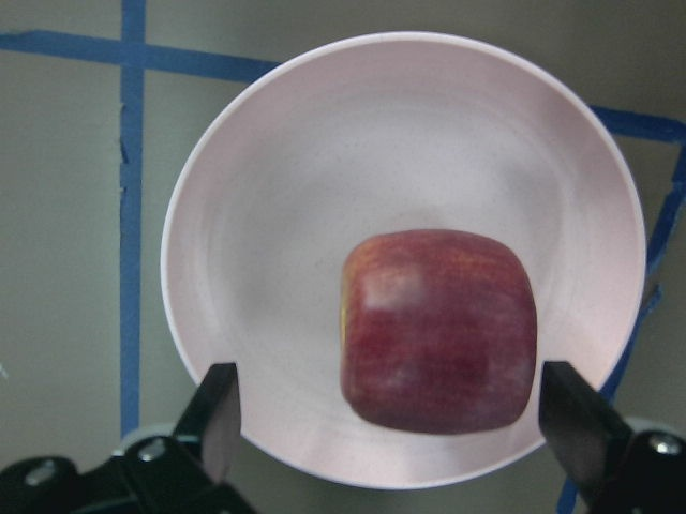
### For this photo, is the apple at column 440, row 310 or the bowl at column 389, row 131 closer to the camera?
the apple

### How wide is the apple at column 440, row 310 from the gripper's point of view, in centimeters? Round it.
6 centimeters

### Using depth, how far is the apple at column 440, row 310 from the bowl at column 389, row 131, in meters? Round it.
0.08 meters

